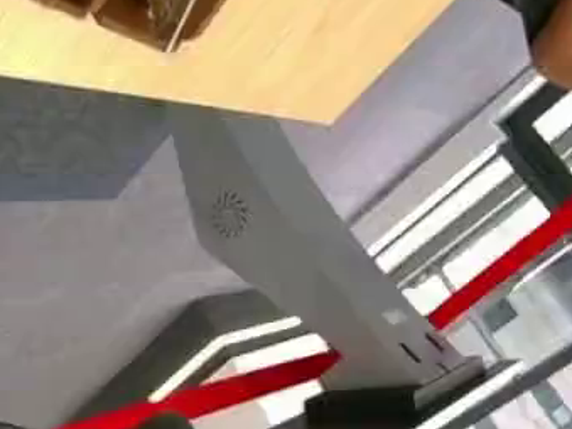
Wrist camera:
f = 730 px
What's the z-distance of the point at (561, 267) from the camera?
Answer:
341.8 centimeters.
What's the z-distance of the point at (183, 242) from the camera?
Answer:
307.4 centimeters.
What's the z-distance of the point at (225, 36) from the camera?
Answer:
51.9 centimeters.
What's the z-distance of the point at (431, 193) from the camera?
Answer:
338.5 centimeters.
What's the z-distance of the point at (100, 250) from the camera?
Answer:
272.9 centimeters.
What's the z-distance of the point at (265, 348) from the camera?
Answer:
350.3 centimeters.
